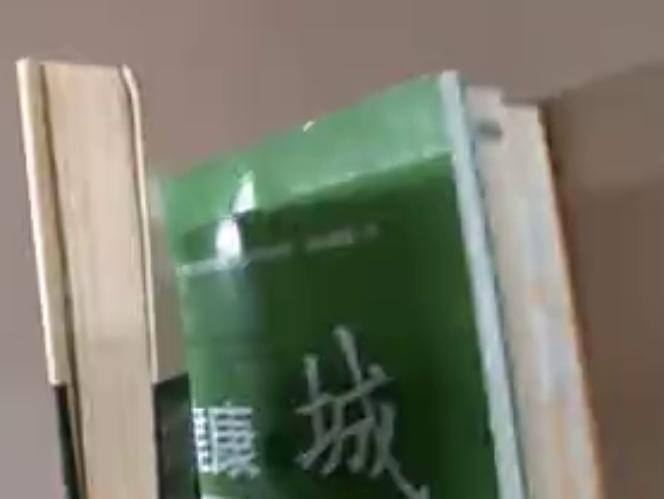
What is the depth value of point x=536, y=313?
24.0 centimetres
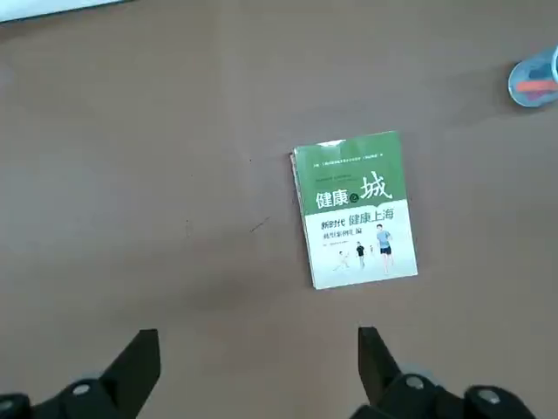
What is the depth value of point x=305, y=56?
58.4 centimetres
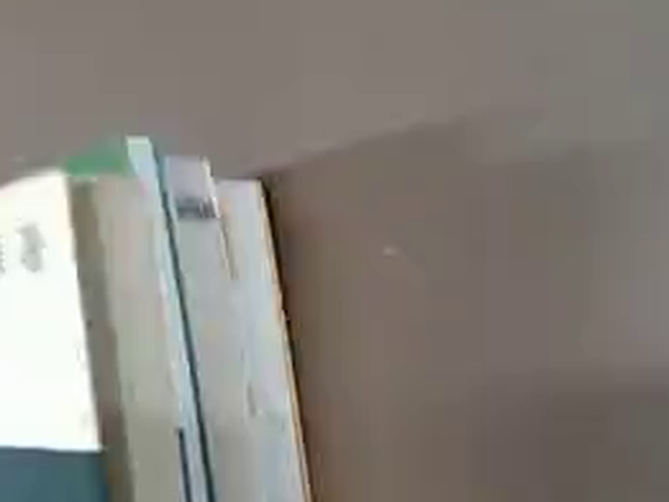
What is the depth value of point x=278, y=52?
23.3 centimetres
